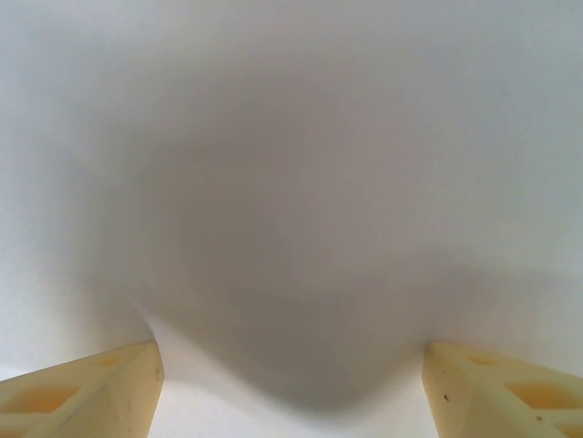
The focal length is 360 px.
### How far is the spot at (68, 346) from me, looking through this camera? Use a full sentence.
The picture puts the spot at (68, 346) at a depth of 92 mm.

### How far is the spot at (183, 27) from me, looking through this camera? Use a full sentence.
The picture puts the spot at (183, 27) at a depth of 64 mm.

### How far is the spot at (566, 405) from me, looking through this camera? Use a full sentence.
The picture puts the spot at (566, 405) at a depth of 65 mm.

### How far is the spot at (214, 65) from me, looking through this camera? Use a full sentence.
The picture puts the spot at (214, 65) at a depth of 66 mm.

### How far is the spot at (123, 274) from me, looking through this camera? Use a full sentence.
The picture puts the spot at (123, 274) at a depth of 84 mm.

### How far is the spot at (268, 338) from me, looking through this camera? Use a full sentence.
The picture puts the spot at (268, 338) at a depth of 91 mm.

### camera to the spot at (341, 90) distance pls
Use a full sentence.
The estimated depth of the spot at (341, 90) from the camera is 68 mm.

